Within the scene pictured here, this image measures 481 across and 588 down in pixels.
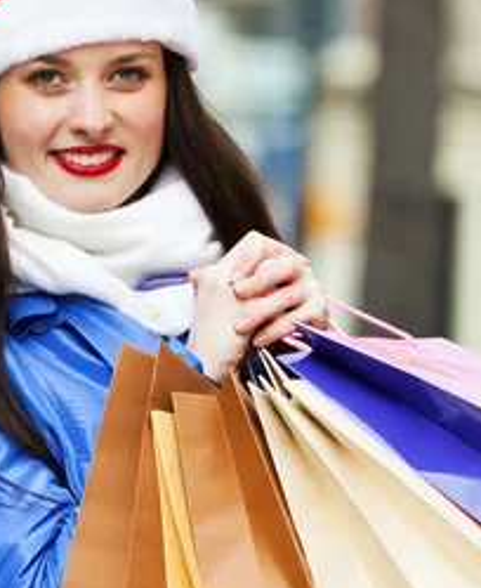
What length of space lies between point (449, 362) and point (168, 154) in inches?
19.0

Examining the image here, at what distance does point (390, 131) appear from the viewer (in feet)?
37.9

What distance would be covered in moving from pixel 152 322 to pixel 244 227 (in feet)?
0.77

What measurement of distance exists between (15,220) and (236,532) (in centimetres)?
57

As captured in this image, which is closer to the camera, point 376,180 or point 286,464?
point 286,464

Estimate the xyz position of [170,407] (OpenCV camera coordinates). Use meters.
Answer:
(-0.06, 0.10, 3.18)

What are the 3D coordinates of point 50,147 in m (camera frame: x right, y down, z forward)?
(-0.19, -0.15, 3.50)

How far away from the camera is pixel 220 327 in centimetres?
330

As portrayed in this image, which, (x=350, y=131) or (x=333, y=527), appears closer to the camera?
(x=333, y=527)

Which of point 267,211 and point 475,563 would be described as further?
point 267,211

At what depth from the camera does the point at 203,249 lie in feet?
11.6

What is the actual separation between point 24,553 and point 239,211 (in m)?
0.58

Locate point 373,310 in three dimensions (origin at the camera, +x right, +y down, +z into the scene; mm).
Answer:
(447, 55, 11636)

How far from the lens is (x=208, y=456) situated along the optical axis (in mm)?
3115

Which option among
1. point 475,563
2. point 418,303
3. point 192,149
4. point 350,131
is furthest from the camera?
point 350,131

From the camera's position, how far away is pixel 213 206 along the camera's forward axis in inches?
142

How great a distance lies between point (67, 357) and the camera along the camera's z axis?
11.1 ft

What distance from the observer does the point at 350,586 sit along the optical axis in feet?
9.96

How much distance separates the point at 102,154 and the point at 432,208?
8.07 meters

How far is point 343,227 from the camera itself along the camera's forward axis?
41.3 metres

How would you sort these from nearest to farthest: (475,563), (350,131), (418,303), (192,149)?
(475,563)
(192,149)
(418,303)
(350,131)

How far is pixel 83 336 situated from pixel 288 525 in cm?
39

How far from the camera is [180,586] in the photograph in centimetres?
305
